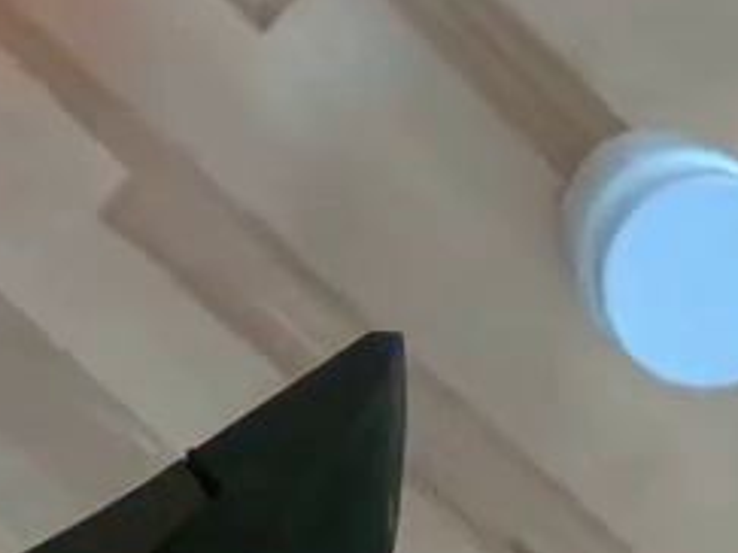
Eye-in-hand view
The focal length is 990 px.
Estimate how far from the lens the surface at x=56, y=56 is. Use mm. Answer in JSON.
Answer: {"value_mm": 235}
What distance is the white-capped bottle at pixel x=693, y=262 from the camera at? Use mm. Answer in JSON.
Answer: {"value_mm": 154}
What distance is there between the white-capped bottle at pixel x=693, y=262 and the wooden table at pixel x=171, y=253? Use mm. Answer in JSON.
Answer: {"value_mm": 131}
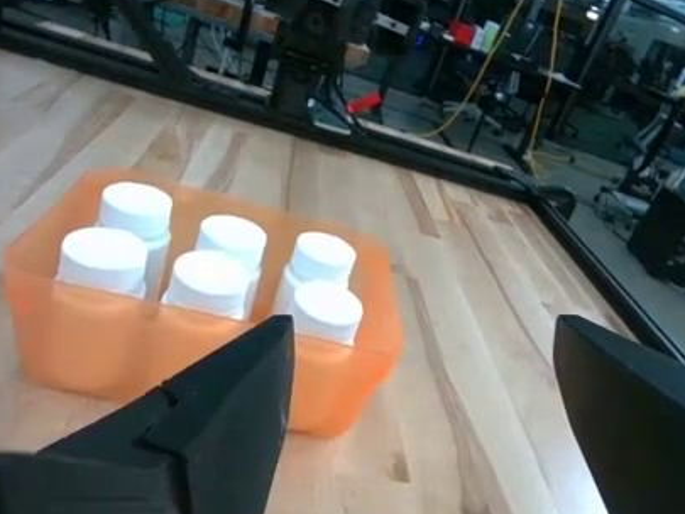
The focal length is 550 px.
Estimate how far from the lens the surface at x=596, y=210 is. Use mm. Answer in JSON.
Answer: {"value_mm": 3780}
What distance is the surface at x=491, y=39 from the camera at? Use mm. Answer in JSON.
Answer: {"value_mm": 3524}
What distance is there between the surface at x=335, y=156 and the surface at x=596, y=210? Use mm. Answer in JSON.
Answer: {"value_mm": 3580}
